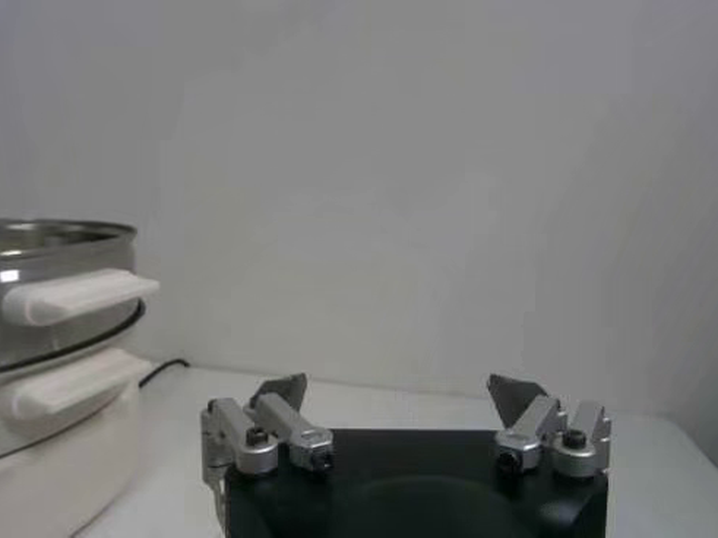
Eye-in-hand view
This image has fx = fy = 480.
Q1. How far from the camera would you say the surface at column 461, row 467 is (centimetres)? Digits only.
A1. 14.6

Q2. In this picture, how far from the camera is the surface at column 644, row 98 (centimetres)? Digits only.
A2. 50.1

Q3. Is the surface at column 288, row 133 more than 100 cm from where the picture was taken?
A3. no

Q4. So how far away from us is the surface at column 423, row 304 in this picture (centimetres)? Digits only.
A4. 60.4

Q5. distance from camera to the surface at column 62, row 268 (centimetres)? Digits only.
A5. 32.5

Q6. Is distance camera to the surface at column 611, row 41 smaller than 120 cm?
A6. yes

